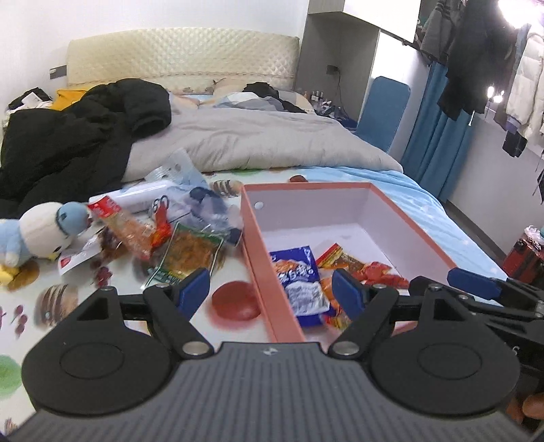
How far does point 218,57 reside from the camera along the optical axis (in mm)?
1565

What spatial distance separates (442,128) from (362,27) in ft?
3.603

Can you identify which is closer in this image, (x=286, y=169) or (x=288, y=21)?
(x=286, y=169)

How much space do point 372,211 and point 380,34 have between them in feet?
5.473

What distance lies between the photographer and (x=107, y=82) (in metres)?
1.348

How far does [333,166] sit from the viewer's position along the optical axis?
843mm

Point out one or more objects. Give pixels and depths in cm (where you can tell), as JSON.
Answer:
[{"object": "blue-and-white snack bag", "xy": [301, 278], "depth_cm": 38.7}, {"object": "red-and-orange packet", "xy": [125, 227], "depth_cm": 42.2}, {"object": "grey quilt", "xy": [255, 139], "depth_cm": 79.2}, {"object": "blue-and-white plush toy", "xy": [40, 234]}, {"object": "green-edged packet", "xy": [189, 255], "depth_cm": 42.6}, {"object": "black jacket", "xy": [78, 135], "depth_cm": 49.9}]

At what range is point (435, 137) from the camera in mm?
1881

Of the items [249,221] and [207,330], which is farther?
[249,221]

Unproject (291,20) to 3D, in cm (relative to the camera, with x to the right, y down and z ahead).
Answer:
(15.3, -155.1, 160.3)

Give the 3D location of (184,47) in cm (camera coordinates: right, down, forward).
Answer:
(-62.2, -117.8, 143.3)

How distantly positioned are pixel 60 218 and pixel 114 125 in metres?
0.407

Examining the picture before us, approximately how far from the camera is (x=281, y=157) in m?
0.771

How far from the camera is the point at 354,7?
1.218 meters

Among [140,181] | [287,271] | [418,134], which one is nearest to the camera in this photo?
[287,271]

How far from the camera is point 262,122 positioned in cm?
97.4

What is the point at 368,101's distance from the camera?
1.688 metres

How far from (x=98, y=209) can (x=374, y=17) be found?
195.4cm
